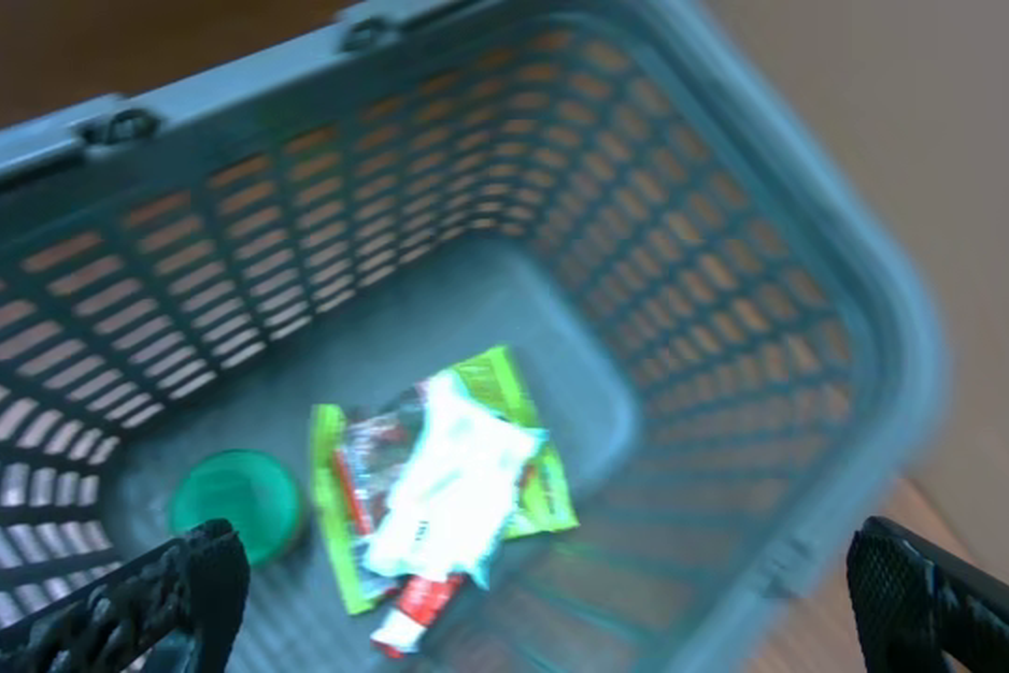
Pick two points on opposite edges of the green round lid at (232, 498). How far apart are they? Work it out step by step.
True span ≈ 6.7 cm
Edge pixels: (183, 479), (301, 525)
Apparent span = √((301 − 183)² + (525 − 479)²) = 127 px
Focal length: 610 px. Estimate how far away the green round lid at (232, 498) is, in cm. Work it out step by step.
Distance = focal length × true span / apparent span = 610 × 6.7 / 127 = 32.2 cm
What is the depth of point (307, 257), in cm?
36.0
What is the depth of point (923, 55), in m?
0.396
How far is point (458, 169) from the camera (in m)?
0.395
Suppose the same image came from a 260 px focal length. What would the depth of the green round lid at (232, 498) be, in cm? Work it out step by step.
Distance = focal length × true span / apparent span = 260 × 6.7 / 127 = 13.7 cm
